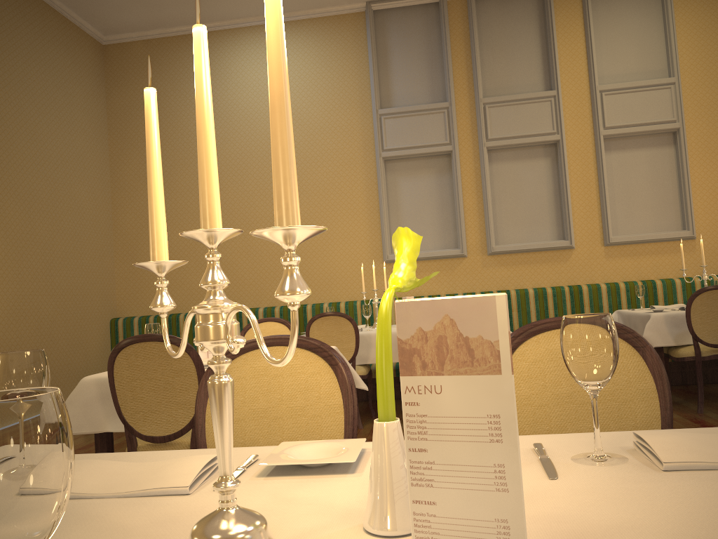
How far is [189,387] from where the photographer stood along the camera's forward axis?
267 centimetres

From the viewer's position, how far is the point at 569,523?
724 mm

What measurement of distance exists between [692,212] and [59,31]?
23.5 feet

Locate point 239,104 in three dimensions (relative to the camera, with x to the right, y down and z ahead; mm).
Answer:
(-1437, -1976, 7474)

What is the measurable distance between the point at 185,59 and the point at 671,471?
7.71m

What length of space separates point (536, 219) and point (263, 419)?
19.5 ft

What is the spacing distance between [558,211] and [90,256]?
5.34m

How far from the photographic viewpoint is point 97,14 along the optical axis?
7101 millimetres

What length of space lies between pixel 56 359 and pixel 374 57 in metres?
4.77

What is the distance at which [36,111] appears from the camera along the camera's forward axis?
20.7 feet

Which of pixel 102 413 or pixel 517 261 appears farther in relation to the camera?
pixel 517 261

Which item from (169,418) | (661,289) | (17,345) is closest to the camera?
(169,418)

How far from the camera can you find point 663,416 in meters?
1.49

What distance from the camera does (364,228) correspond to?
7222 mm

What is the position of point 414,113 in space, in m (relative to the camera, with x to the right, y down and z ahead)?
(0.64, -1.79, 7.13)

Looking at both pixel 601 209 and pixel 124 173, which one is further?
pixel 124 173

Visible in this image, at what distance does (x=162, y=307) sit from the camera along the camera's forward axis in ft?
2.63

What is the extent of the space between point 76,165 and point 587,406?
6731 mm

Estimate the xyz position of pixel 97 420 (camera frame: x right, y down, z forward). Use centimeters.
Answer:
(-124, 72, 295)

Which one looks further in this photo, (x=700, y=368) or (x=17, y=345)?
(x=17, y=345)

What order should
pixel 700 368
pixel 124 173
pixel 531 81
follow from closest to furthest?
pixel 700 368, pixel 531 81, pixel 124 173

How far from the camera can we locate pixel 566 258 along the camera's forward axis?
22.7 feet

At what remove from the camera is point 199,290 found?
293 inches
